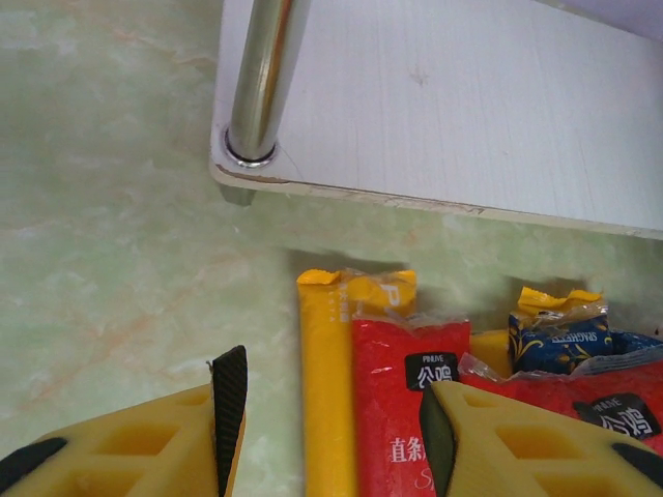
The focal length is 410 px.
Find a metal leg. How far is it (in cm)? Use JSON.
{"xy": [277, 25], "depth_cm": 13.3}
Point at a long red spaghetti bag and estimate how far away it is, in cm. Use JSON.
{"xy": [620, 399], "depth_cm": 23.3}
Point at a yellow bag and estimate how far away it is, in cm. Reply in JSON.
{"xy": [329, 295], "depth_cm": 25.0}
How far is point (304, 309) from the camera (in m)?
0.251
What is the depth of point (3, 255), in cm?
22.3
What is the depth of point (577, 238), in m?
0.370
